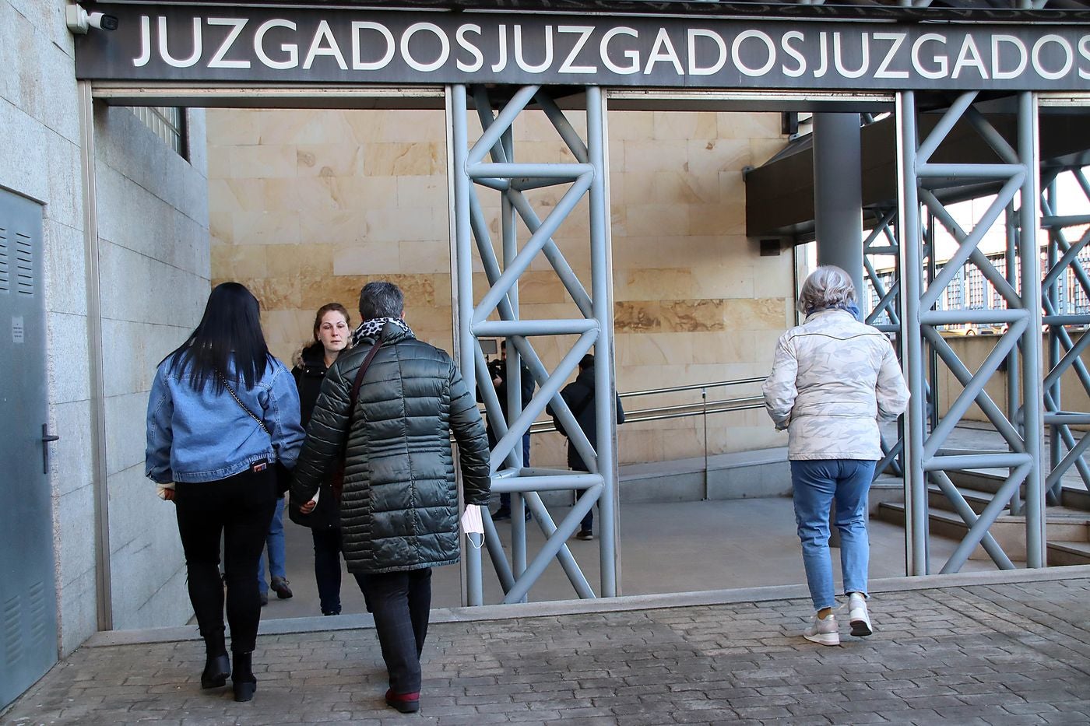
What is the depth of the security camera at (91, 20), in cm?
468.4
